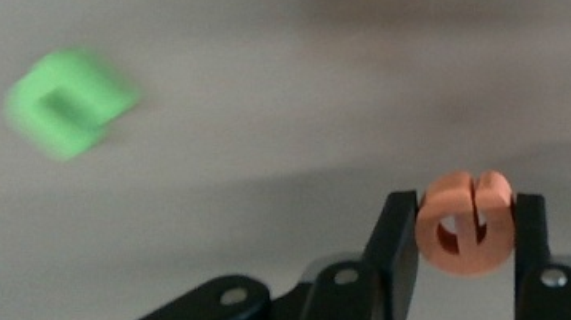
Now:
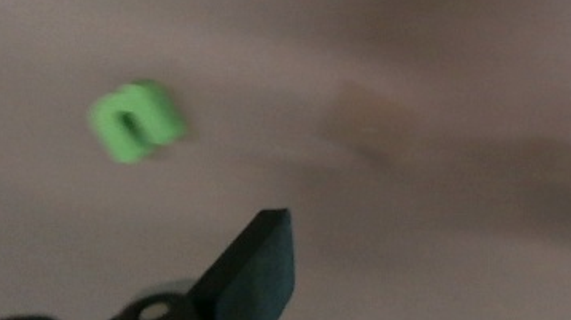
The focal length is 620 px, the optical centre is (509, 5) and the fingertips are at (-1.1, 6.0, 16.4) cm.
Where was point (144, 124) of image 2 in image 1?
[81, 100]
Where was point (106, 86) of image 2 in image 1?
[22, 67]
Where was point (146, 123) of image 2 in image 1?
[84, 97]
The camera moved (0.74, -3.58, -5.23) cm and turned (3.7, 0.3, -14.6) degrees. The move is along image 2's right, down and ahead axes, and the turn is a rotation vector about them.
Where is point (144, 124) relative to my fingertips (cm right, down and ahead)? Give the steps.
Same point in image 1: (81, 100)
Lens distortion: small
Corrected for the turn = (81, 100) rotated by (-3.7, -0.3, 14.6) degrees = (58, 28)
Disparity in y = 28 − 124 = -96 px
Pixels from centre = 28 − 5 = 23 px
Depth = (focal length × move down − pixels from centre × move ahead) ÷ disparity = (620 × (-3.58) − 23 × (-5.23)) ÷ (-96) = (-2219.6 − (-120.29)) ÷ (-96) = -2099.31 ÷ (-96) = 21.9 cm
Right of the camera ≈ -13.1 cm
Down from the camera ≈ 4.3 cm
Offset = (right, down, depth) − fingertips = (-13.1, 4.3, 21.9) − (-1.1, 6.0, 16.4) = (-12.0, -1.7, 5.5) cm
Between the fingers? no
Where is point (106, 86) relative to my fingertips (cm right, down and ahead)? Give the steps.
Same point in image 1: (22, 67)
Lens distortion: small
Corrected for the turn = (22, 67) rotated by (-3.7, -0.3, 14.6) degrees = (11, -19)
Disparity in y = -19 − 86 = -105 px
Pixels from centre = -19 − 5 = -24 px
Depth = (focal length × move down − pixels from centre × move ahead) ÷ disparity = (620 × (-3.58) − (-24) × (-5.23)) ÷ (-105) = (-2219.6 − 125.52) ÷ (-105) = -2345.12 ÷ (-105) = 22.3 cm
Right of the camera ≈ -14.7 cm
Down from the camera ≈ 3.0 cm
Offset = (right, down, depth) − fingertips = (-14.7, 3.0, 22.3) − (-1.1, 6.0, 16.4) = (-13.6, -3.0, 5.9) cm
Between the fingers? no
